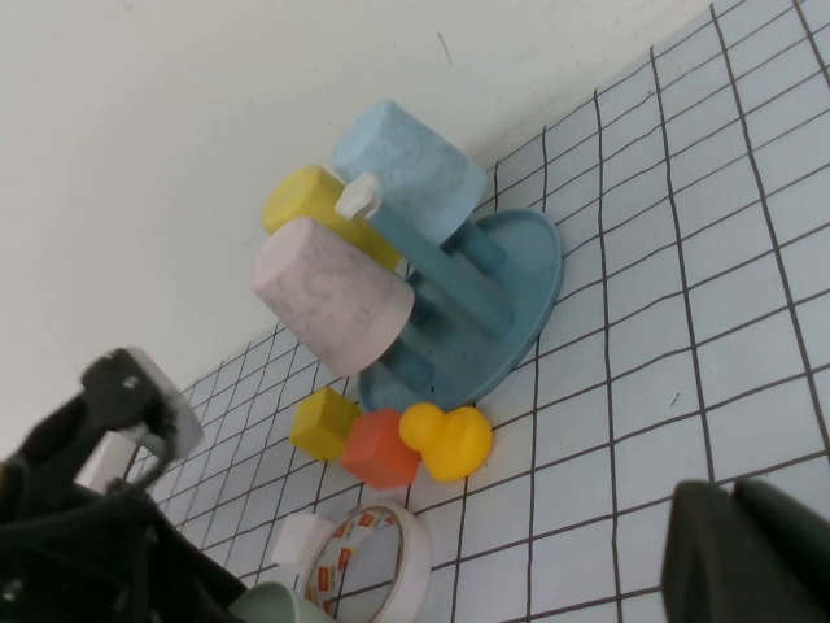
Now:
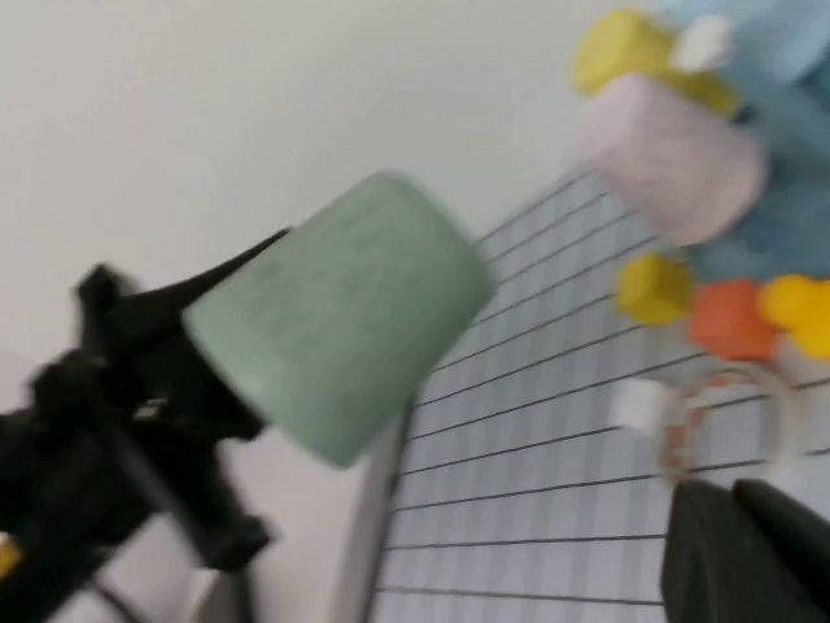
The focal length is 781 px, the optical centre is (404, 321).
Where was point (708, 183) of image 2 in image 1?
[362, 318]
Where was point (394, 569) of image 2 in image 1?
out of view
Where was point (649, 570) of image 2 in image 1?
out of view
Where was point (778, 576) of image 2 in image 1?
on the gripper
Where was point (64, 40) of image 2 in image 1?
out of view
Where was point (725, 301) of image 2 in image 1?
[376, 431]
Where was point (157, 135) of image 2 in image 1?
out of view
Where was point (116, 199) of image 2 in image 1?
out of view
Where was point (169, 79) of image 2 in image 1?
out of view
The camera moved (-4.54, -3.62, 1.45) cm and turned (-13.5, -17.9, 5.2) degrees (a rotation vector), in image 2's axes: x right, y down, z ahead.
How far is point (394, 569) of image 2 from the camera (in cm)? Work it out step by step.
Match in image 1: out of view, so can't triangulate
Depth ≈ 67.7 cm
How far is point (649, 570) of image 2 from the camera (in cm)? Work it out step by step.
Match in image 1: out of view, so can't triangulate
Depth ≈ 43.4 cm
